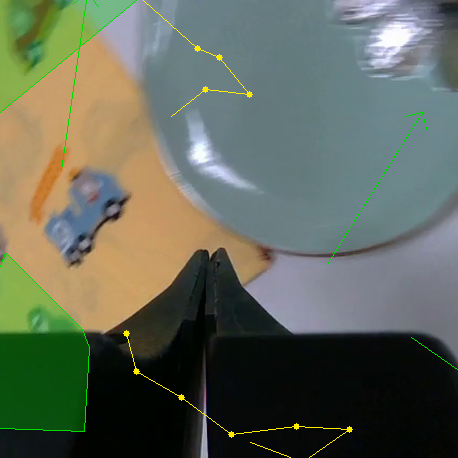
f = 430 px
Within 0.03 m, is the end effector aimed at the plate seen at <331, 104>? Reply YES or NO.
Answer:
NO
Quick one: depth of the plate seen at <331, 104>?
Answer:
0.22 m
